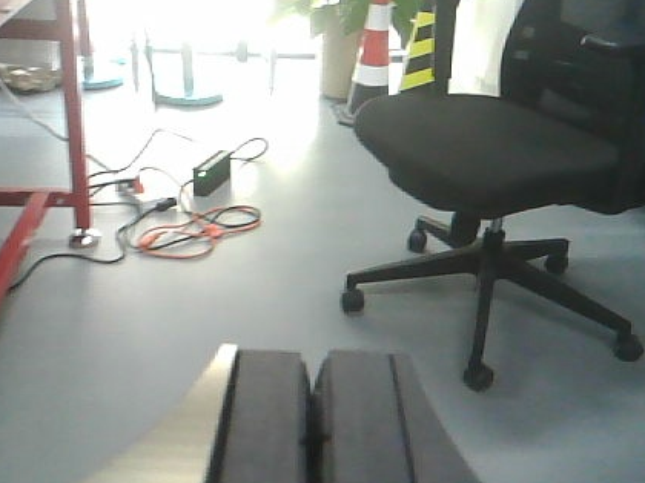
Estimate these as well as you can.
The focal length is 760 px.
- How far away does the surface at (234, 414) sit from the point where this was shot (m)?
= 0.101
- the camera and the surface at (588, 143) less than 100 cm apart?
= Nope
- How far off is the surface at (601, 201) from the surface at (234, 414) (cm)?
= 143.5
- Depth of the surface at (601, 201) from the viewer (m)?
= 1.432
